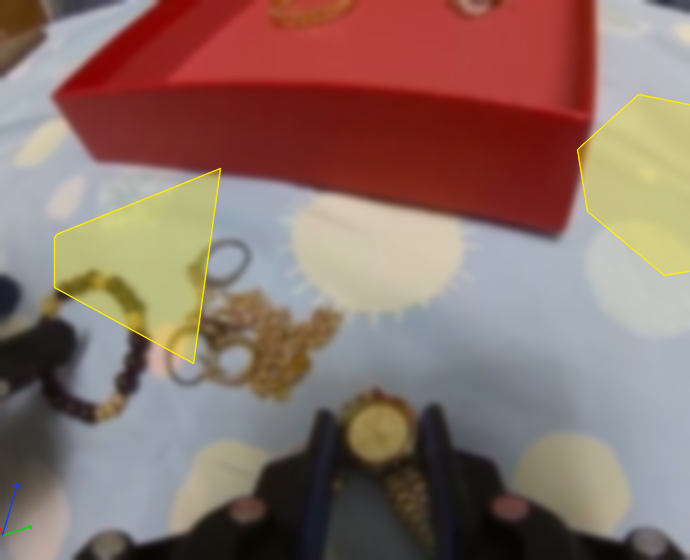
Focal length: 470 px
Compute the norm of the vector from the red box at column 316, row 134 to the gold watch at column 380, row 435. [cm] 9.8
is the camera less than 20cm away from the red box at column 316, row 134 yep
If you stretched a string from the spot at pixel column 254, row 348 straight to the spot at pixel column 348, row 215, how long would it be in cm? 5.9
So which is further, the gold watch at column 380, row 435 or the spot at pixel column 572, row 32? spot at pixel column 572, row 32
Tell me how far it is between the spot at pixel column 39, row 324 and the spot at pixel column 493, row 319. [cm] 15.6
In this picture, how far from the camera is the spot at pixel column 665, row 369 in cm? 11.7
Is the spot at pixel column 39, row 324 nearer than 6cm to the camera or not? nope
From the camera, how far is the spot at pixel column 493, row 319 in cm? 13.8
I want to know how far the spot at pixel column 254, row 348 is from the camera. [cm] 14.7
